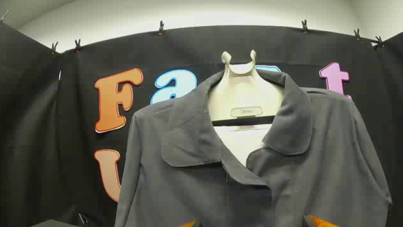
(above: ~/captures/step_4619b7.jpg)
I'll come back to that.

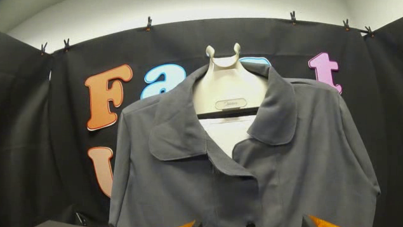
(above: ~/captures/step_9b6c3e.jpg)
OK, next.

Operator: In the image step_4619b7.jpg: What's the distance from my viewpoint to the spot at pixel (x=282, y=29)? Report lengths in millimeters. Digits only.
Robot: 1022
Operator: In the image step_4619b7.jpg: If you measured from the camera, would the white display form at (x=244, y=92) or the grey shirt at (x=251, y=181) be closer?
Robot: grey shirt
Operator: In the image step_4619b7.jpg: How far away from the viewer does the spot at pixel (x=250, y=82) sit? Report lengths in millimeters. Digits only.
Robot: 336
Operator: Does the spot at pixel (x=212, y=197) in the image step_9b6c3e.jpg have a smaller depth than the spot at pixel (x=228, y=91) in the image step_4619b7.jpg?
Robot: Yes
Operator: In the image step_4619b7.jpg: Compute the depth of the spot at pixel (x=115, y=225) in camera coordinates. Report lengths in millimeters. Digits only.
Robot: 259
